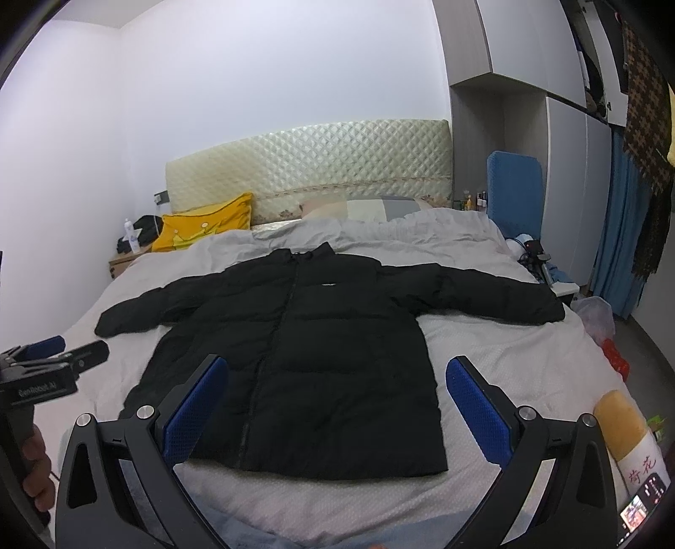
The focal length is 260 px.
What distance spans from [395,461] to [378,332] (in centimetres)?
26.6

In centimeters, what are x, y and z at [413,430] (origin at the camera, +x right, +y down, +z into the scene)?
(10.6, 20.7, 30.2)

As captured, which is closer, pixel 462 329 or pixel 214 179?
pixel 462 329

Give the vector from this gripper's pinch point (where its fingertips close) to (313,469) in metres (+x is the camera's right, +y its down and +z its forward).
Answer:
(-0.031, 0.205, 0.137)

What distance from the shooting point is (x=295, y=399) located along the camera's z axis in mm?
355

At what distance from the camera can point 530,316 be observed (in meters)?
0.47

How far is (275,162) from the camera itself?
4.304 ft

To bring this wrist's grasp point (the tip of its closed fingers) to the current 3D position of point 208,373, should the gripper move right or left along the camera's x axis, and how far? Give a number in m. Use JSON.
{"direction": "left", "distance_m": 0.053}

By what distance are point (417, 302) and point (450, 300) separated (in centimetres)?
7.7

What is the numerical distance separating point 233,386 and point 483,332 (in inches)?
19.68

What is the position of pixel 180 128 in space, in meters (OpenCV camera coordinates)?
(-1.010, -0.988, 1.233)

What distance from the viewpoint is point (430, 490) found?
22.7 cm

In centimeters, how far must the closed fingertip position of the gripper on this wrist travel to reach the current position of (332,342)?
34.7

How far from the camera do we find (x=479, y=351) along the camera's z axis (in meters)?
0.43

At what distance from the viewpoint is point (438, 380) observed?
393mm

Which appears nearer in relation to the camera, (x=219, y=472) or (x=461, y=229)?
(x=219, y=472)

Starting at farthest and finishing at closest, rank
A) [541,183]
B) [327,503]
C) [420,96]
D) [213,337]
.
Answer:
[420,96], [541,183], [213,337], [327,503]

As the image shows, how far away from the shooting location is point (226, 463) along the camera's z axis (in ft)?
0.87

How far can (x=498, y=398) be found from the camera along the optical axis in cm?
7.4

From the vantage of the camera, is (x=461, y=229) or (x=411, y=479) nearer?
(x=411, y=479)

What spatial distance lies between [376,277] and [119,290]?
42.38 inches

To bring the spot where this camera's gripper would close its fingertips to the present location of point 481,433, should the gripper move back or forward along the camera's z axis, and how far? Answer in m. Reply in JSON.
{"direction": "back", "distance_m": 0.056}

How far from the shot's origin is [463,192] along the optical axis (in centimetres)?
138.7

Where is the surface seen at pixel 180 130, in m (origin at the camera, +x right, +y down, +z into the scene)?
(-1.011, -0.975, 1.241)

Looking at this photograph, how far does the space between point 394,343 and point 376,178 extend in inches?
43.93

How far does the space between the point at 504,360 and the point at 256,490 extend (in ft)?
1.55

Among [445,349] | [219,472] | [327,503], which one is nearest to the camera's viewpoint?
[327,503]
